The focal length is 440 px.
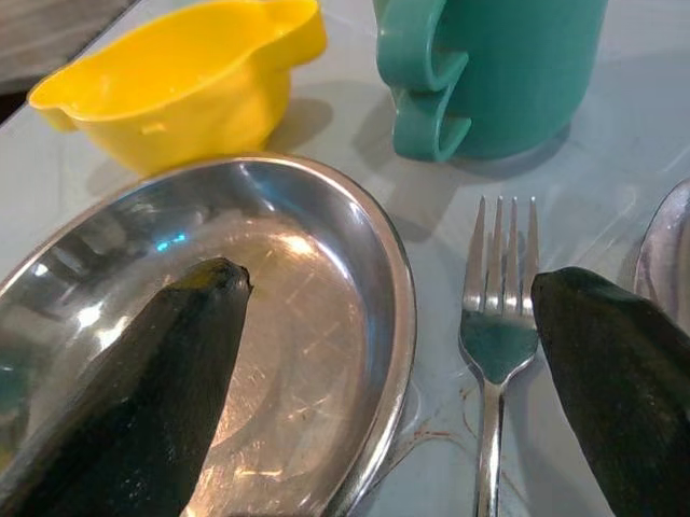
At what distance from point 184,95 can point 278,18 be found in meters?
0.072

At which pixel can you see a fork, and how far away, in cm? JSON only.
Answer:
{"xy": [499, 324], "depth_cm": 12.9}

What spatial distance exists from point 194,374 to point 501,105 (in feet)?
0.397

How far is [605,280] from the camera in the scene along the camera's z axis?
0.085 metres

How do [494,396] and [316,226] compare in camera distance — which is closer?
[494,396]

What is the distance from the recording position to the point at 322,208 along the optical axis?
157mm

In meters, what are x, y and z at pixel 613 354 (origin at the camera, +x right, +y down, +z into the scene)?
(0.043, 0.016, 0.069)

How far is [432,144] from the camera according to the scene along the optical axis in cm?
12.3

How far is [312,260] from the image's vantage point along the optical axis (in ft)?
0.533

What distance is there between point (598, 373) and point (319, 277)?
99 mm

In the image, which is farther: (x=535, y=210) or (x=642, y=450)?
(x=535, y=210)

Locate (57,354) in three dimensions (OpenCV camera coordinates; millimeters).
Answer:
(-109, 40, 167)

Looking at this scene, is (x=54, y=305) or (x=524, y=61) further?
(x=54, y=305)

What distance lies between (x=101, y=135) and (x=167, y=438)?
0.157 m

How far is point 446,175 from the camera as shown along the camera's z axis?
178 millimetres

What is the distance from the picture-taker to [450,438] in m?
0.118

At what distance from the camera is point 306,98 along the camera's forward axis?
246mm

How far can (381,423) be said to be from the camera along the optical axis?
106 mm
